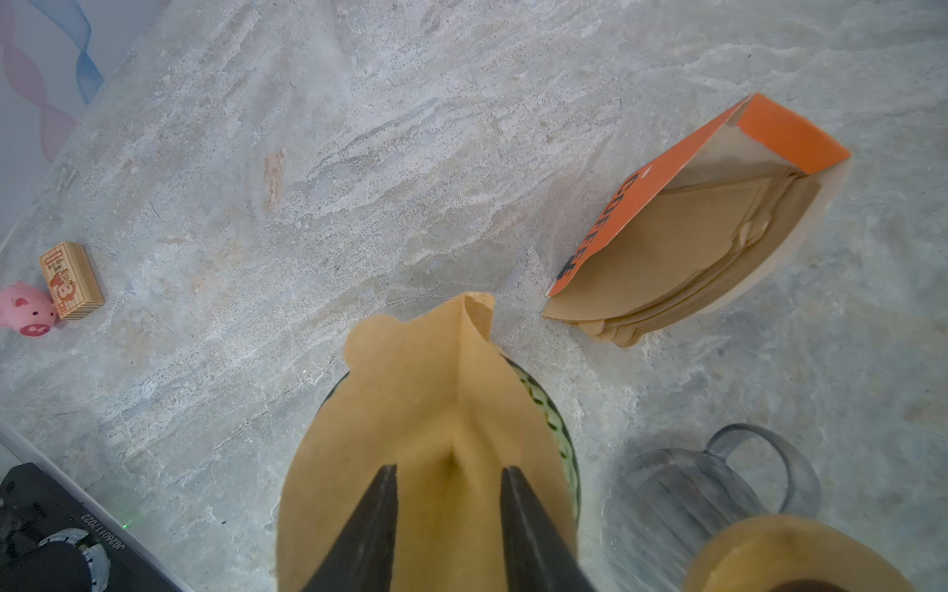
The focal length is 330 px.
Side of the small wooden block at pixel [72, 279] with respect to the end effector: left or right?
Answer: left
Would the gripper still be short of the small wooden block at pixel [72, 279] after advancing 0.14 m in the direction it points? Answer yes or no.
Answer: yes
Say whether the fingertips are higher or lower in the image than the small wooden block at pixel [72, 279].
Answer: lower
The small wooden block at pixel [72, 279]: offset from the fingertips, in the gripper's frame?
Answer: left 0.332 m, then down 0.033 m, then forward 0.211 m
